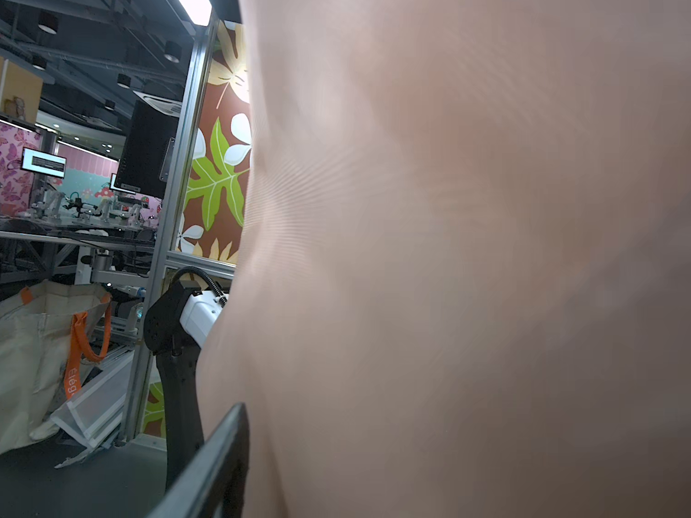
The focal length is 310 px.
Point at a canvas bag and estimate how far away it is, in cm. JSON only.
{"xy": [28, 336], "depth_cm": 61.7}
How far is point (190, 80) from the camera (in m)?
0.681
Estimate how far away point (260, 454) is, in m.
0.096
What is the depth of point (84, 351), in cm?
69.5
